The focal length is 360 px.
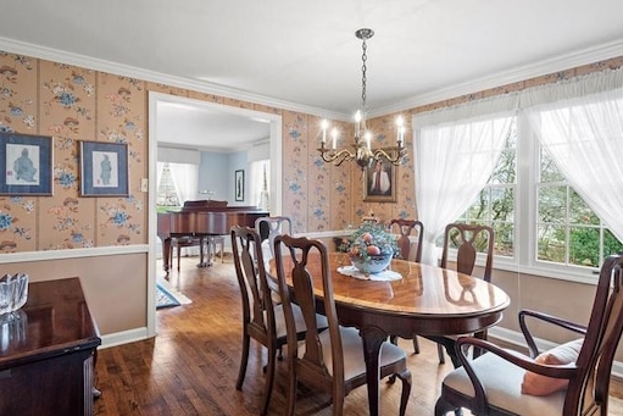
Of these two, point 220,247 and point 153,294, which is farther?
point 220,247

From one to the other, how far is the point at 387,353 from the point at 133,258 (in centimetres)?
251

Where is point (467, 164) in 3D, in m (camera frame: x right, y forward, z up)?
(1.57, 3.50, 0.44)

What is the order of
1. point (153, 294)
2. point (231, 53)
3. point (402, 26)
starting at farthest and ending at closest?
point (153, 294), point (231, 53), point (402, 26)

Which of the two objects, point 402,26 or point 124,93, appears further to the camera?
point 124,93

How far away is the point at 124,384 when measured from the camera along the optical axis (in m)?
2.58

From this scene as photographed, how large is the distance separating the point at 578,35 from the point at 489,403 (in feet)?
8.32

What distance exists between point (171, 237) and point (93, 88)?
10.3 ft

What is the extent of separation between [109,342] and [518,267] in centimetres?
371

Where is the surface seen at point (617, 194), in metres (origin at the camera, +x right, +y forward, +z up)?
(2.25, 2.52, 0.10)

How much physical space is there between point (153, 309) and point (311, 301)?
2.31 m

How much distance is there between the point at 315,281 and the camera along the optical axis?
2.24 m

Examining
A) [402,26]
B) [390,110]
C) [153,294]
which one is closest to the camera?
[402,26]

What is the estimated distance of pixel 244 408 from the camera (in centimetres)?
228

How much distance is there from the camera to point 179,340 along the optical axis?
10.9ft

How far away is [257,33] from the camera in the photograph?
2.52 m

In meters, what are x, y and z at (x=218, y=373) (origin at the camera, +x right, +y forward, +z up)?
(-0.68, 2.72, -1.23)

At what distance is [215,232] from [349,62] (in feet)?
12.5

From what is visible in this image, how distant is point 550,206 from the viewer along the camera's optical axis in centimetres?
303

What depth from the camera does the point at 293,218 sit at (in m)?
4.41

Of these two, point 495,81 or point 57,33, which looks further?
point 495,81

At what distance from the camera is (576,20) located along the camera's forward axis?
2.23m

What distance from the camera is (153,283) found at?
345cm
